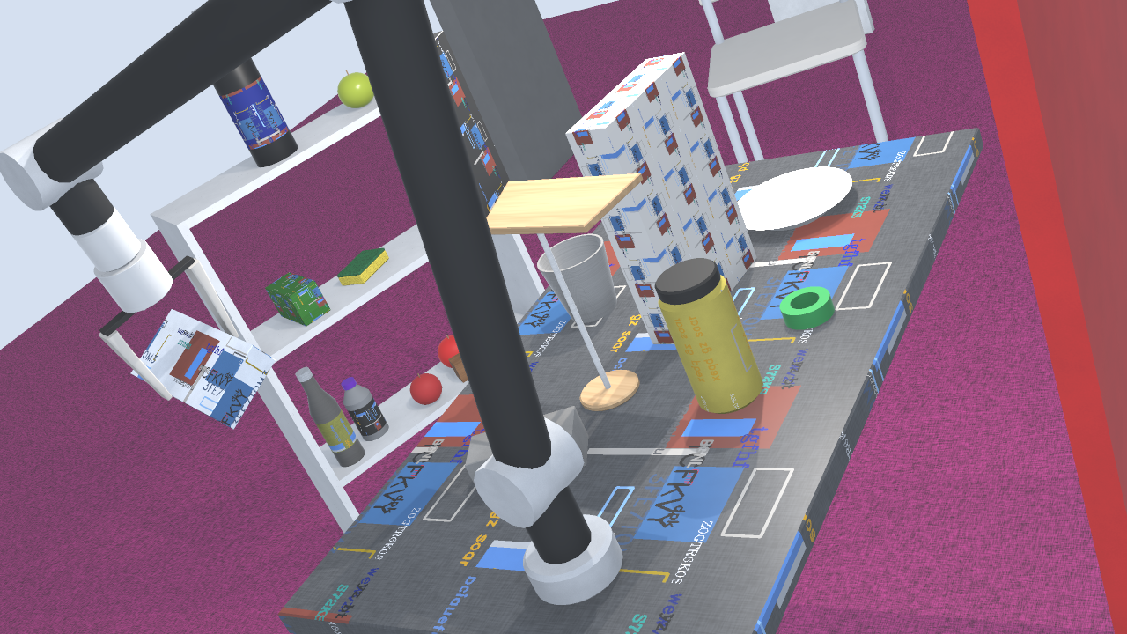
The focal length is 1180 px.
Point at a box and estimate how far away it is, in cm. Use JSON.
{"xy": [206, 367], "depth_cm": 128.3}
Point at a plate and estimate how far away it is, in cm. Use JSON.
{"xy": [794, 198], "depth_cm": 152.4}
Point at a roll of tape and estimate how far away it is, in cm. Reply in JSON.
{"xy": [806, 307], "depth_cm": 125.5}
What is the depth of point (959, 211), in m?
3.11
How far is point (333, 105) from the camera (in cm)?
694.4
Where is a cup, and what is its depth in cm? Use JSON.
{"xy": [582, 276], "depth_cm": 141.8}
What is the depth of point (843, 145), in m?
3.74
